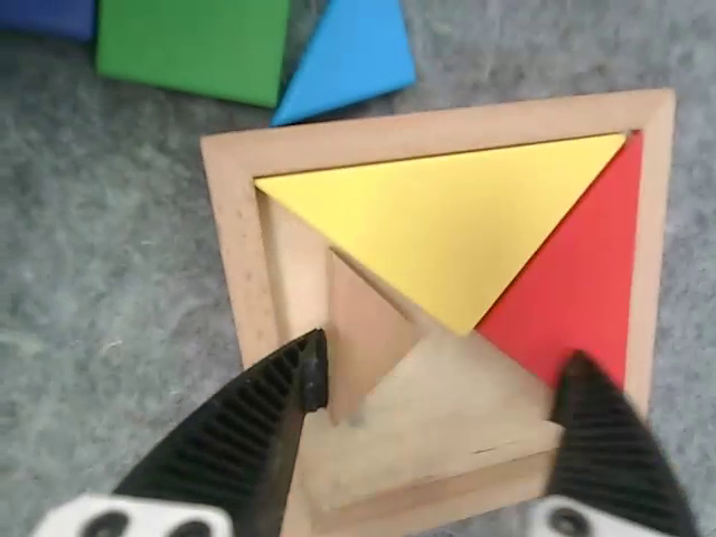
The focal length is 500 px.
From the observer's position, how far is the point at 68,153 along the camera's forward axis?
11.1cm

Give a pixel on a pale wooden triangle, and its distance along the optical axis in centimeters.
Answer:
(364, 337), 13.1 centimeters

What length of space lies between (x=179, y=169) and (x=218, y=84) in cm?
2.3

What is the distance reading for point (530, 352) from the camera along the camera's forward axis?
0.479ft

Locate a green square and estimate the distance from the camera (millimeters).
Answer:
(191, 46), 103 millimeters

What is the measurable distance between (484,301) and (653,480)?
2.56 inches

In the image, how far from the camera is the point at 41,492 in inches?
5.18

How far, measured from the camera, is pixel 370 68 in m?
0.12

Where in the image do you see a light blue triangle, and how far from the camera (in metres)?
[348,57], 0.114 metres

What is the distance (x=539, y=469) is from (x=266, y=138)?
0.13 metres

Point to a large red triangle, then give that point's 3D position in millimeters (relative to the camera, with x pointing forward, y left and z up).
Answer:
(581, 281), at (145, -61, -3)

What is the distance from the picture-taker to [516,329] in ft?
0.47

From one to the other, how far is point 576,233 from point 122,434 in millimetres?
134

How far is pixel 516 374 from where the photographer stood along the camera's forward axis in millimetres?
157

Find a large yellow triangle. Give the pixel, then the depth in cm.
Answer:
(446, 229), 13.3 cm

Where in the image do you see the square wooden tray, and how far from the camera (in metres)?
(229, 224), 0.116 metres

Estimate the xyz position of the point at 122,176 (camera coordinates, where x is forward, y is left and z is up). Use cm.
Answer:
(11.5, 5.6, 2.1)

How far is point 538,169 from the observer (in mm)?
135

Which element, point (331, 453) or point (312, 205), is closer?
point (312, 205)

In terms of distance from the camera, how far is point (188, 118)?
115 millimetres

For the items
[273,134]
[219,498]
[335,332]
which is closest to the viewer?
[219,498]

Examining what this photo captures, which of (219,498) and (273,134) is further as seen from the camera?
(273,134)

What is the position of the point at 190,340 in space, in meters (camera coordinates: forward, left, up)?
(0.130, 0.046, -0.018)
